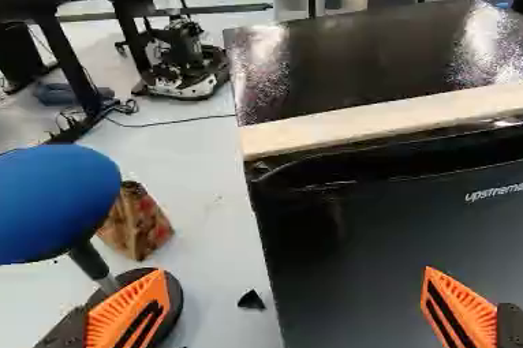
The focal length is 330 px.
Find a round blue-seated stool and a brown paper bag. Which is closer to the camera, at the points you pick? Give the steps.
Round blue-seated stool: pixel (34, 204), depth ≈ 55.1 cm
Brown paper bag: pixel (137, 228), depth ≈ 110.7 cm
Depths: 55.1 < 110.7
Closer to the camera: round blue-seated stool
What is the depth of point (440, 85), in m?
0.332
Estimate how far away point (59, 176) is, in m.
0.585
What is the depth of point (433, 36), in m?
0.436
